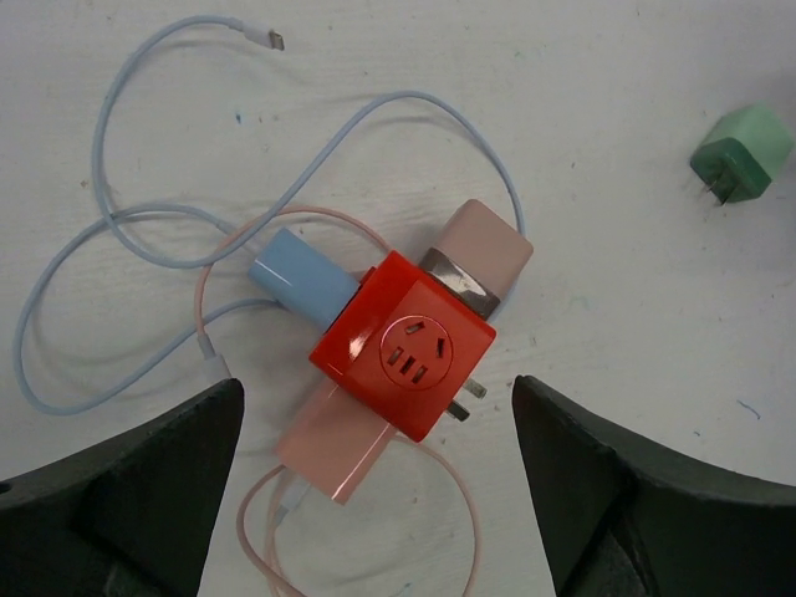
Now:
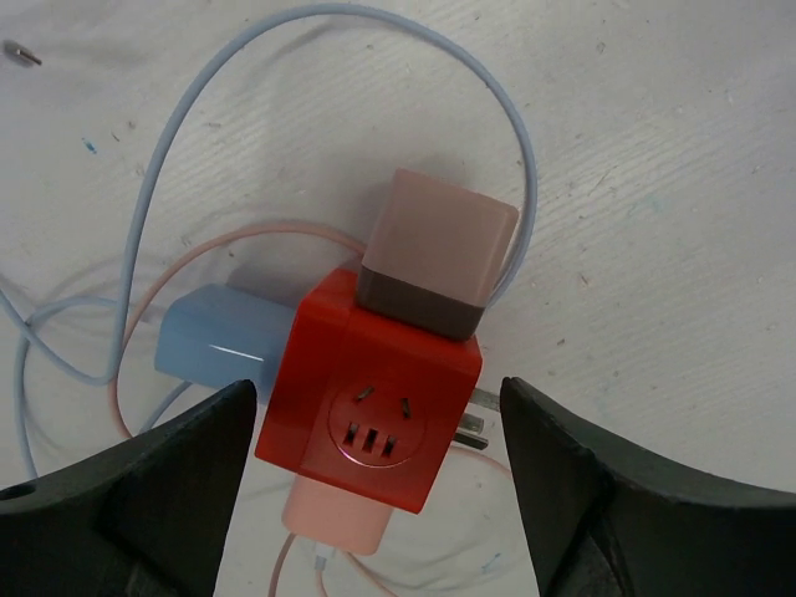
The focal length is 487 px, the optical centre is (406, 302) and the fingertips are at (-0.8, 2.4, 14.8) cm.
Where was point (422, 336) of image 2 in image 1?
[460, 305]
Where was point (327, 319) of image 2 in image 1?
[406, 269]
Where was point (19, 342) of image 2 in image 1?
[95, 223]
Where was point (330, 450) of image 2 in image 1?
[375, 364]
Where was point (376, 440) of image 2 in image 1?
[411, 366]
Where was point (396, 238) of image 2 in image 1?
[460, 237]
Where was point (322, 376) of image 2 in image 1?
[390, 306]
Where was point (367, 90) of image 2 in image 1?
[439, 164]
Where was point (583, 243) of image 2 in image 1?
[540, 315]
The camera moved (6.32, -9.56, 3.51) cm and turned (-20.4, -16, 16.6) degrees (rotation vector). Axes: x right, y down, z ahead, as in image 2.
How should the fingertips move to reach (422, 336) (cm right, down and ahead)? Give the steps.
Match in image 1: (460, 305)
Lens distortion: small
Without the rotation = (460, 305) rotated by (20.4, 16, -16.6) degrees = (586, 78)
Disparity in y = 78 - 336 = -258 px
Pixels from centre = 78 - 302 = -224 px
Depth = (focal length * move down - pixels from centre * move ahead) / disparity = (487 * (-9.56) - (-224) * 3.51) / (-258) = (-4655.72 - (-786.24)) / (-258) = -3869.48 / (-258) = 15.0 cm
Right of the camera = (x - centre x) * depth / focal length = (422 - 406) * 15.0 / 487 = 0.5 cm
Down from the camera = (y - centre y) * depth / focal length = (336 - 302) * 15.0 / 487 = 1.0 cm
Offset = (right, down, depth) - fingertips = (0.5, 1.0, 15.0) - (-0.8, 2.4, 14.8) = (1.3, -1.4, 0.2) cm
Between the fingers? maybe
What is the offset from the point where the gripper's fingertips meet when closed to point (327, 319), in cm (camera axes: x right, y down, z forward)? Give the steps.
Match in image 1: (406, 269)
Lens distortion: small
Without the rotation = (406, 269) rotated by (20.4, 16, -16.6) degrees = (513, 59)
Disparity in y = 59 - 319 = -260 px
Pixels from centre = 59 - 302 = -243 px
Depth = (focal length * move down - pixels from centre * move ahead) / disparity = (487 * (-9.56) - (-243) * 3.51) / (-260) = (-4655.72 - (-852.93)) / (-260) = -3802.79 / (-260) = 14.6 cm
Right of the camera = (x - centre x) * depth / focal length = (327 - 406) * 14.6 / 487 = -2.4 cm
Down from the camera = (y - centre y) * depth / focal length = (319 - 302) * 14.6 / 487 = 0.5 cm
Offset = (right, down, depth) - fingertips = (-2.4, 0.5, 14.6) - (-0.8, 2.4, 14.8) = (-1.6, -1.9, -0.2) cm
Between the fingers? maybe
